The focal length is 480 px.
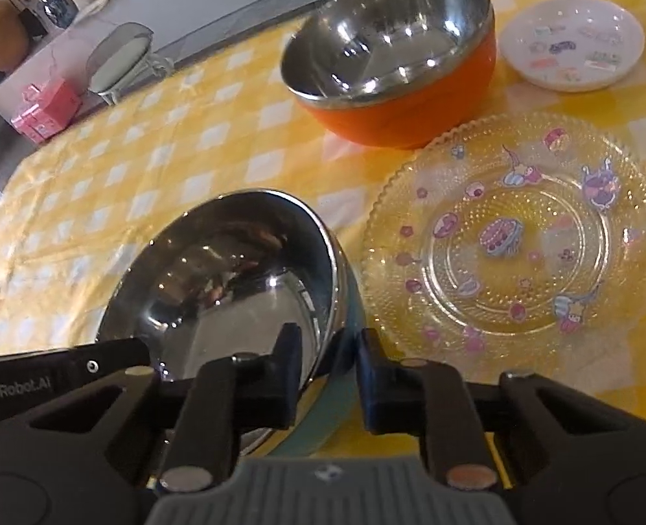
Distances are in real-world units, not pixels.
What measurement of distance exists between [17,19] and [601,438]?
259.4 cm

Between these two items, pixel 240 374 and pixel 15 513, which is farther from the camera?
pixel 240 374

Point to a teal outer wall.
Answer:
(341,402)

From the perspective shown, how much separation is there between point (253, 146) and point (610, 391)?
0.971 ft

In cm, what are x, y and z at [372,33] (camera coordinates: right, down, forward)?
(3.1, -14.2, 27.9)

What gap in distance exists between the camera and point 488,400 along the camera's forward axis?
8.7 centimetres

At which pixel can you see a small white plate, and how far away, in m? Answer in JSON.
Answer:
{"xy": [575, 42], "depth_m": 0.263}

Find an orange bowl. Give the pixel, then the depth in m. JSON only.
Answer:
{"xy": [403, 111], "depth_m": 0.232}

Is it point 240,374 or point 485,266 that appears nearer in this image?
point 240,374

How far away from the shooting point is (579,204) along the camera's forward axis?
0.21 metres

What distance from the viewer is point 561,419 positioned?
75 mm

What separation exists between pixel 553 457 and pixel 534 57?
0.28m

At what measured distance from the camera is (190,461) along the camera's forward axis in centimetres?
6.3

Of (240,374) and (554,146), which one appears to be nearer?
(240,374)

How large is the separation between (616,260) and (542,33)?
0.581ft

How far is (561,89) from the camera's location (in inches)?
9.78

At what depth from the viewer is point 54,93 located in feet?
5.74

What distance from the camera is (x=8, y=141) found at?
2.21 m

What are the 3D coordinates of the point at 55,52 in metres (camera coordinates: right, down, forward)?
(-1.169, -0.886, 1.736)

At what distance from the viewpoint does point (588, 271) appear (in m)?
0.20

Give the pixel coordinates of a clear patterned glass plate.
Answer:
(512, 241)
